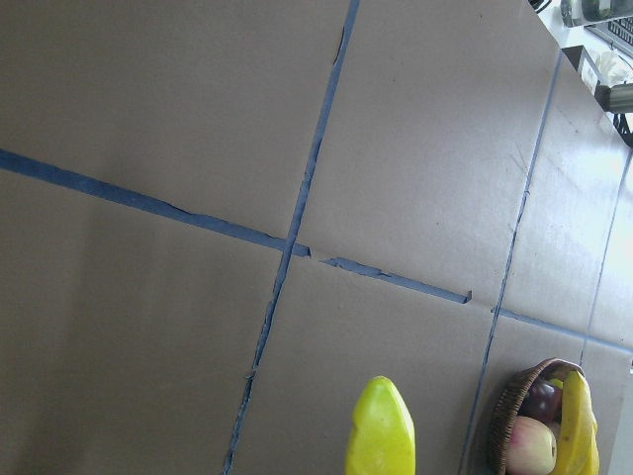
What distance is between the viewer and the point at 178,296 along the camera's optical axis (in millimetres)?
326

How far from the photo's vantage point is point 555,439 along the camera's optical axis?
2.118 ft

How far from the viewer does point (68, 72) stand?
0.27m

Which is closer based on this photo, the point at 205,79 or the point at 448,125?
the point at 205,79

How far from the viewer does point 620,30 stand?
105.4 cm

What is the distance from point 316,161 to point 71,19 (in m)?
0.20

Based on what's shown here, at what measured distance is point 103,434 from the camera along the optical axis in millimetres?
302

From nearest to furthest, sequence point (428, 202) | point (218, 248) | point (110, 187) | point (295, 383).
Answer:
point (110, 187) → point (218, 248) → point (295, 383) → point (428, 202)

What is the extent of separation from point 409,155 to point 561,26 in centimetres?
63.7

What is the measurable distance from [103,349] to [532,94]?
24.51 inches

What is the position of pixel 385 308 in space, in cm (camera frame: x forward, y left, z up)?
(48.2, -7.1, -7.1)

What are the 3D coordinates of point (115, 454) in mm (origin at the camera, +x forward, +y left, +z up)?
(309, 136, -144)

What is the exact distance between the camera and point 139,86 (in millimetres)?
292

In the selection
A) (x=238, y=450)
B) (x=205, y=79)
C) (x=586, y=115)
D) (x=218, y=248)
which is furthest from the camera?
(x=586, y=115)

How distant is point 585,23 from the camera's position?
883 mm

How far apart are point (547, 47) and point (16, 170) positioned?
67.9 cm

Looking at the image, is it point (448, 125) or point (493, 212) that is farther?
point (493, 212)

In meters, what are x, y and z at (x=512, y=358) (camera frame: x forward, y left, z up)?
(0.699, -0.297, -0.180)

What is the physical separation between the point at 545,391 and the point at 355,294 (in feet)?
1.30

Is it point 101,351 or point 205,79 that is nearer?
point 101,351

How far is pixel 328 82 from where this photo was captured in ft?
1.29

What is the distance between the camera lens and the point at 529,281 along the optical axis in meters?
0.71

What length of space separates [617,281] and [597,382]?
0.739 feet
